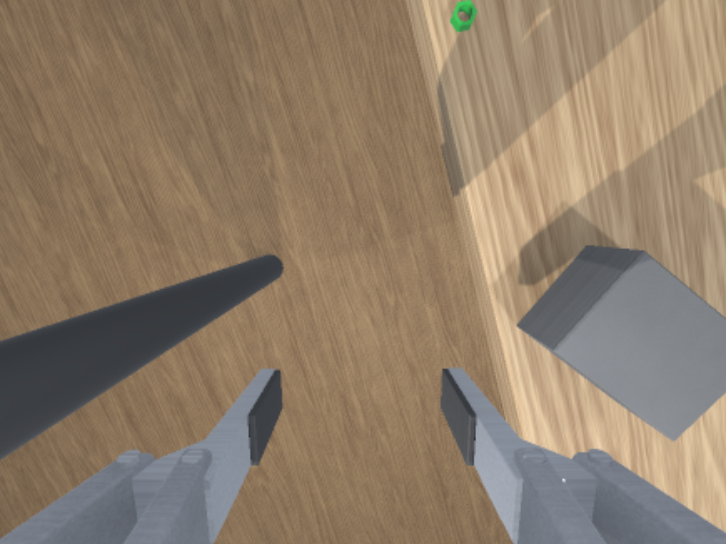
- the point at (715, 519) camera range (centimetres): 19.6
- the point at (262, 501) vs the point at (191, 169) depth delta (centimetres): 17.8
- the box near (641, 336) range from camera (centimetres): 14.1
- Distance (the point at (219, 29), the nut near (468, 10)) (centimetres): 113.5
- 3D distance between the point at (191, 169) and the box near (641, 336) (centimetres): 118.3
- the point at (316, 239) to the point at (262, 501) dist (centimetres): 104.2
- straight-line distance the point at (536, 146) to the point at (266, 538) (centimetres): 163.7
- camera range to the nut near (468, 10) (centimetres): 15.5
